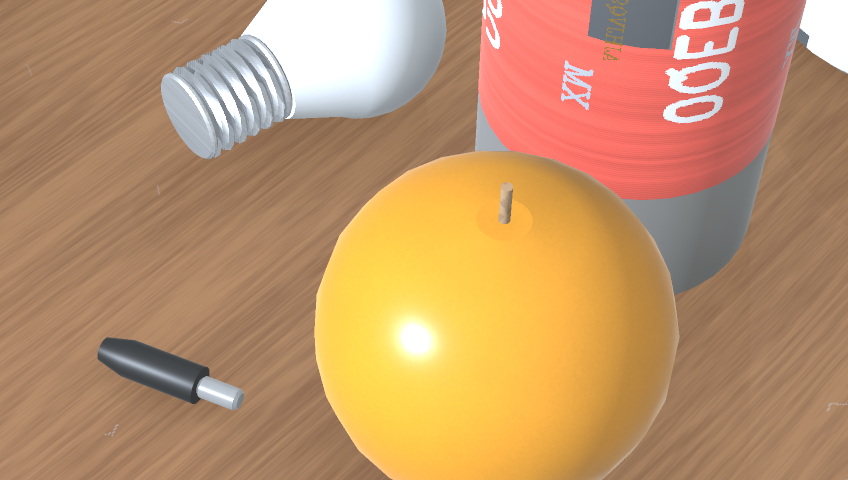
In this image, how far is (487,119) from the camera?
0.408 metres

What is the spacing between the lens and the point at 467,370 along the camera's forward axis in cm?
33.0

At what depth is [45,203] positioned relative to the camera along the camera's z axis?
1.447ft

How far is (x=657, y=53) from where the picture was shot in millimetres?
355

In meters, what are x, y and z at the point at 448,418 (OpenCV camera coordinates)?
(0.005, 0.036, 0.333)

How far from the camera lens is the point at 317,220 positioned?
43.9cm

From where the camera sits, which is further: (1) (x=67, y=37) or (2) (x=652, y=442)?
(1) (x=67, y=37)

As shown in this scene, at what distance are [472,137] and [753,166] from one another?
8.9 cm

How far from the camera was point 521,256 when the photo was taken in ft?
1.098

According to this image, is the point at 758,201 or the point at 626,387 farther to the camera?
the point at 758,201

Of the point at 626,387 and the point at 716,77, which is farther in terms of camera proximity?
the point at 716,77

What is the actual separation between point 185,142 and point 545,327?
0.480ft

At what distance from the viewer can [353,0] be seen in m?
0.427

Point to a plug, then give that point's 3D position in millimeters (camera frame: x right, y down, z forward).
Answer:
[166, 372], at (-62, 32, 394)

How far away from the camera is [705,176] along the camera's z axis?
0.390m

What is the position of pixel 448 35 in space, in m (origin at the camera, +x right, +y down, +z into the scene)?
(0.007, -0.061, 0.487)

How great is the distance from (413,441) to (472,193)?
0.054m

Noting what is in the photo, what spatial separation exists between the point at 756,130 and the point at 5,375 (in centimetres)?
19.3
